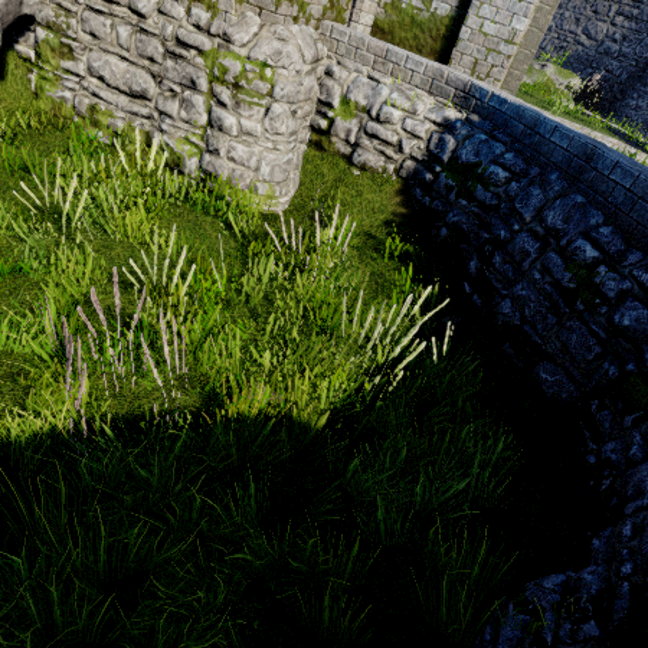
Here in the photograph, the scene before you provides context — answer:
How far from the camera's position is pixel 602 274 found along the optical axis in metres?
4.73

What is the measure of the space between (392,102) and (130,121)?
4394 millimetres

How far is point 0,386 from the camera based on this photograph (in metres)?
3.93

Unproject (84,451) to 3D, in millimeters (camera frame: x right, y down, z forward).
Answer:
(-1833, 990, 3481)

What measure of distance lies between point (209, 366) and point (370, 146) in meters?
4.93

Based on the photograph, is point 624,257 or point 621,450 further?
point 624,257

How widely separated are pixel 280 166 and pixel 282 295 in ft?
8.94

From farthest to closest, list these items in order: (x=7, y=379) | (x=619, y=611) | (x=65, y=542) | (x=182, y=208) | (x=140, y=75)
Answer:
(x=140, y=75) → (x=182, y=208) → (x=7, y=379) → (x=65, y=542) → (x=619, y=611)

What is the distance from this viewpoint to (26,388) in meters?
3.99

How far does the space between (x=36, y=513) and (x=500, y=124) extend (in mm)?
7218

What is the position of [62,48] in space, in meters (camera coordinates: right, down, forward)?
(-4.23, -4.41, 7.94)

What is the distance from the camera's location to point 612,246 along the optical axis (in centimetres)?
483

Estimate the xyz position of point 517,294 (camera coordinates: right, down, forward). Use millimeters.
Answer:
(2344, -330, 5587)

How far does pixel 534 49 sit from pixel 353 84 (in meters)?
7.10

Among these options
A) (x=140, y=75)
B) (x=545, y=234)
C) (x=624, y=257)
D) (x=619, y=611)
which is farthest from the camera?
(x=140, y=75)

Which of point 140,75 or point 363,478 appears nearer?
point 363,478

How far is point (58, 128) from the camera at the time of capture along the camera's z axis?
8272mm

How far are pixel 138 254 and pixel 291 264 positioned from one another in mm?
2015

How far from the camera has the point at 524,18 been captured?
26.6ft

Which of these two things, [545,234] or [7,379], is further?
[545,234]

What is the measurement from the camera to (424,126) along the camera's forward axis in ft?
24.3

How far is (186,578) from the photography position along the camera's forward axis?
303 cm

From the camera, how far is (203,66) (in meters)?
7.26
